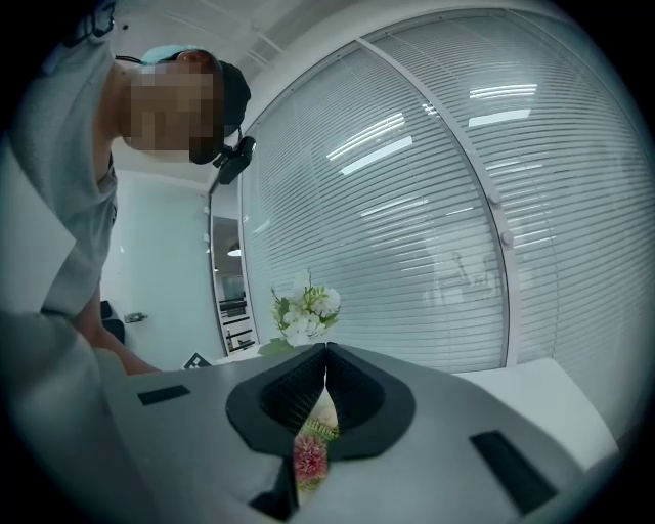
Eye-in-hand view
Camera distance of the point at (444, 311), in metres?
0.341m.

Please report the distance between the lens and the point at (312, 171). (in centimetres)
58.5cm.

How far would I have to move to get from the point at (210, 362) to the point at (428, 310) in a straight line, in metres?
0.547m.

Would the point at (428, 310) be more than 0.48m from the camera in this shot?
No.

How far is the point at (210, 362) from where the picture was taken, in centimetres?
24.9cm.

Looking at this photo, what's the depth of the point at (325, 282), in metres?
0.557m.

